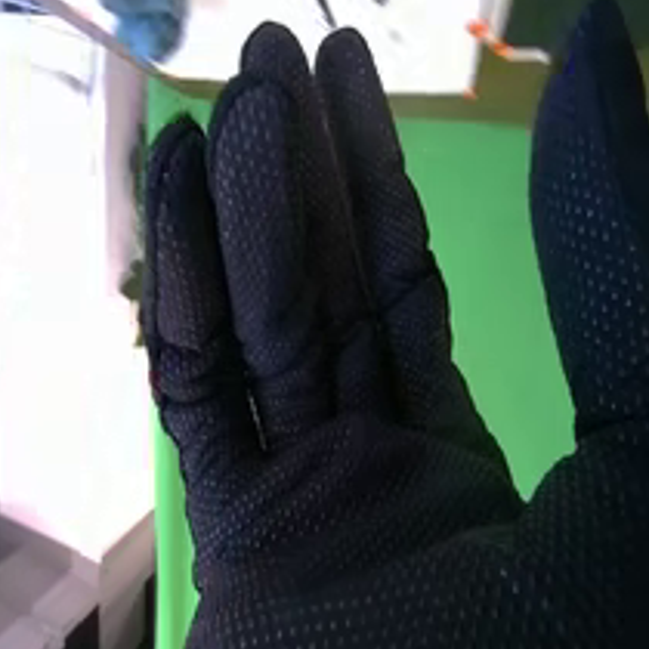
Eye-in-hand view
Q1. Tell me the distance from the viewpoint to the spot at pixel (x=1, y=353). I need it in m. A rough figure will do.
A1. 2.98 m

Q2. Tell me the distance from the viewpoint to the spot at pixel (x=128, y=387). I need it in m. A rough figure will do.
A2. 3.14 m

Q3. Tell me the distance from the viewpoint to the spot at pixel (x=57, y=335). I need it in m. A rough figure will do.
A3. 2.86 m

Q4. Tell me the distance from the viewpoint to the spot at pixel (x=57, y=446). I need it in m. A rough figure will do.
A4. 2.95 m

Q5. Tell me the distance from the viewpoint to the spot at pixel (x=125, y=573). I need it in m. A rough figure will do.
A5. 3.21 m

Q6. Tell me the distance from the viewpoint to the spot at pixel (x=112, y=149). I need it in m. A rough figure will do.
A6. 2.67 m

